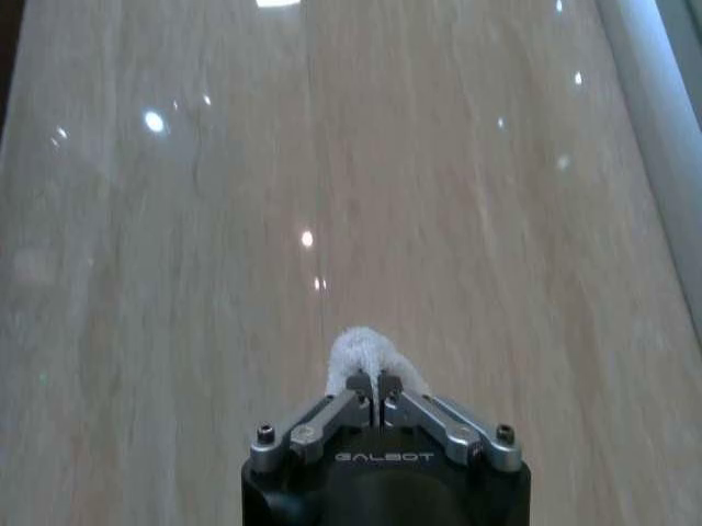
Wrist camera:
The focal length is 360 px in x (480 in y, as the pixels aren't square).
what depth is pixel (x=432, y=187) at
In inches, please. Number only.
11.4
